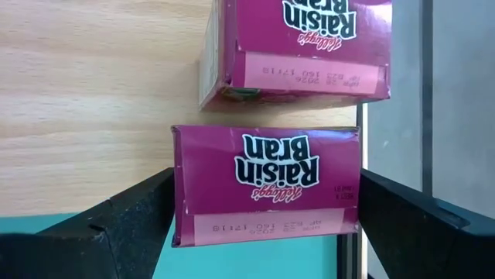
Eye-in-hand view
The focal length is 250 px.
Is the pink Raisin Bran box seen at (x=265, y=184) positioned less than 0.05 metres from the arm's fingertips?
Yes.
